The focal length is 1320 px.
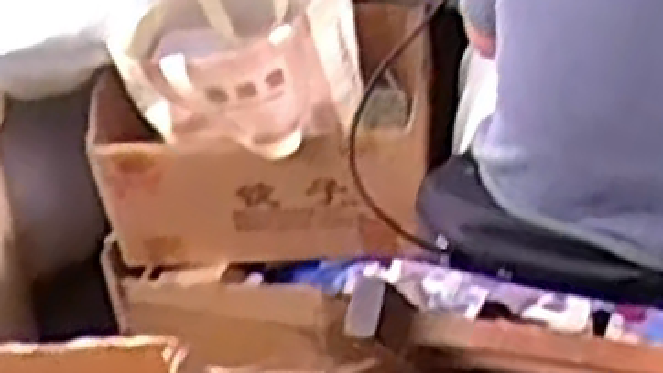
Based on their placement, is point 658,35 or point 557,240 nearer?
point 658,35

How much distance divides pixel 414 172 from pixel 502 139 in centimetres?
22.2

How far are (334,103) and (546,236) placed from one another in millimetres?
385

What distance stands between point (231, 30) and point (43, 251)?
0.550m

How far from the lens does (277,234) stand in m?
1.479

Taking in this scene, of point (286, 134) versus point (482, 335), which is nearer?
point (482, 335)

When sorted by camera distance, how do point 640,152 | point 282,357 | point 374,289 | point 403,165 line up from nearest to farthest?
point 374,289, point 640,152, point 403,165, point 282,357

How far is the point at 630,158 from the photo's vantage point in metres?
1.085

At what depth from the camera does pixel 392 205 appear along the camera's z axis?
1354 millimetres

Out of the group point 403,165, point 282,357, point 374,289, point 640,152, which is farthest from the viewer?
point 282,357

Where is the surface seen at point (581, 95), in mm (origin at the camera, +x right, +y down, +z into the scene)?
(206, -75, 1078)

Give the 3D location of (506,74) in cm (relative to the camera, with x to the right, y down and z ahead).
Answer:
(14.9, -9.6, 111.8)

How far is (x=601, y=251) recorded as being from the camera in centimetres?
111.8

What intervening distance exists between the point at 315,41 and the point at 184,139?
0.579 feet

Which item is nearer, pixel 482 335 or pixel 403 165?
pixel 482 335

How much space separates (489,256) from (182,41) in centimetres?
49.2

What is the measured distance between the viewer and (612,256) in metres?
1.116

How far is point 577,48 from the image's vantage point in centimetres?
107.2

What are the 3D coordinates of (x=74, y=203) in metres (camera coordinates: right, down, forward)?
(-0.350, 0.024, 1.841)

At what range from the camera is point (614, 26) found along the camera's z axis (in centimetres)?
104.9

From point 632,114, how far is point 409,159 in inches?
13.69

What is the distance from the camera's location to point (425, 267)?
1125 mm

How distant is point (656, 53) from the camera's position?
1.036 meters
